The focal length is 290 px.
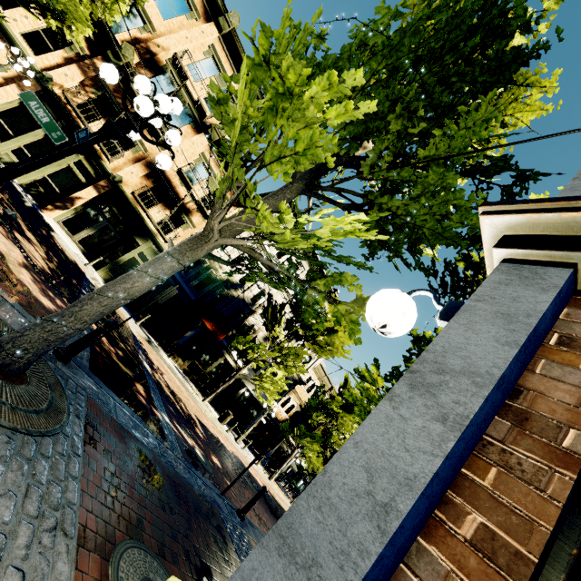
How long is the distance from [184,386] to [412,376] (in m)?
17.7

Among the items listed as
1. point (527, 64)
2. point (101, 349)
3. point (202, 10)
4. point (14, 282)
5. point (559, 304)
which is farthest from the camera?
point (202, 10)

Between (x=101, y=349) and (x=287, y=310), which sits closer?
(x=101, y=349)

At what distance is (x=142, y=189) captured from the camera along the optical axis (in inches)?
683

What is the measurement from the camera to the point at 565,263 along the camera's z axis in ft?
4.57

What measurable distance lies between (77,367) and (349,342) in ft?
50.5

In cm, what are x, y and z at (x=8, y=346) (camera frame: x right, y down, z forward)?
(-291, 58, 300)

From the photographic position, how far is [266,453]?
2678 centimetres

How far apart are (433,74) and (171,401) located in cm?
1148

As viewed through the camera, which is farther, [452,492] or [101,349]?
[101,349]

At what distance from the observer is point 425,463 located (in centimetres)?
96

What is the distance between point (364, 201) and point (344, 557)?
4.30 metres

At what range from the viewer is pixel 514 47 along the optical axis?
12.7 feet

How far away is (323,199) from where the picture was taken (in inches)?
181

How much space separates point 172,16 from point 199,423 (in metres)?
22.2

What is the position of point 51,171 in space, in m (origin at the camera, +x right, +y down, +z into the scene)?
(-12.32, -6.15, 14.96)

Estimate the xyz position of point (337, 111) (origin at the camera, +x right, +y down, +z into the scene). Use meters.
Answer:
(0.38, -1.44, 2.34)

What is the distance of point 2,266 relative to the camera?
5402 millimetres

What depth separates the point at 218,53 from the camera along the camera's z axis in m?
18.3

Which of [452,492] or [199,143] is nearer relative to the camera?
[452,492]

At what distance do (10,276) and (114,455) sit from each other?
407 centimetres

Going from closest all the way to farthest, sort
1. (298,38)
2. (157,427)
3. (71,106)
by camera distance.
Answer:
(298,38), (157,427), (71,106)

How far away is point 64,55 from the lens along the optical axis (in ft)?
47.7
